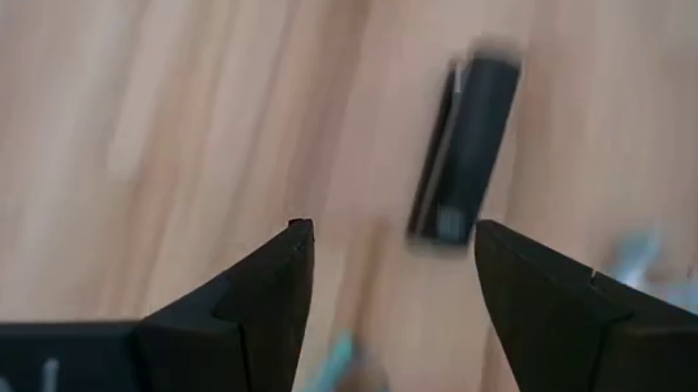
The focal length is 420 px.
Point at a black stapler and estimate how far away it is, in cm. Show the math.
Position in the image: (469, 144)
Opposite edges: (436, 245), (491, 47)
Size in pixels = sqrt((491 - 436)**2 + (245 - 47)**2) = 205 px
Real size ~ 11.4 cm
Distance from the camera = focal length * real size / size in pixels = 420 * 11.4 / 205 = 23.4 cm
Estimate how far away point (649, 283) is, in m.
0.26
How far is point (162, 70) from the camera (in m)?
0.27
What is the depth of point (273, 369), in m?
0.07
